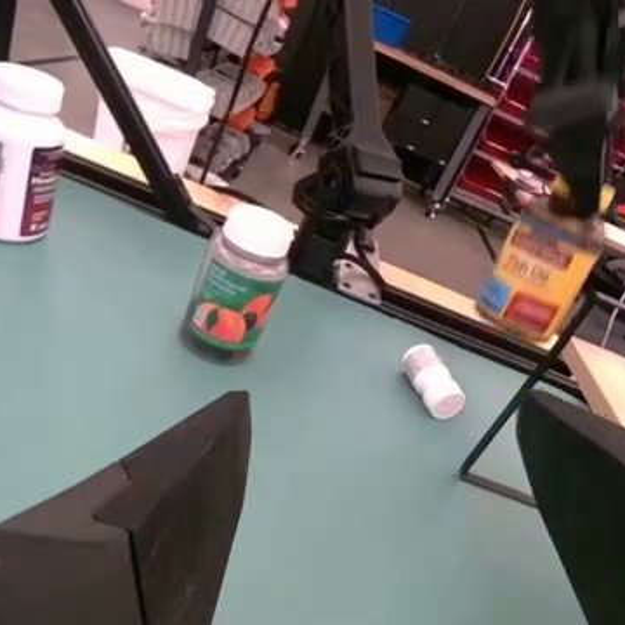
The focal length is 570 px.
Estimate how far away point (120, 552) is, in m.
0.06
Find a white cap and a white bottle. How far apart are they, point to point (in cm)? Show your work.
White cap: pixel (23, 87), depth ≈ 41.1 cm
White bottle: pixel (16, 155), depth ≈ 42.3 cm
Difference in the image plane ≈ 4.8 cm
Depth difference = 42.3 − 41.1 = 1.2 cm
Total distance = √(difference in the image plane² + depth difference²) = √(4.8² + 1.2²) = 4.9 cm
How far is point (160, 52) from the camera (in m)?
2.50
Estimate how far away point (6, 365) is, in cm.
35.2
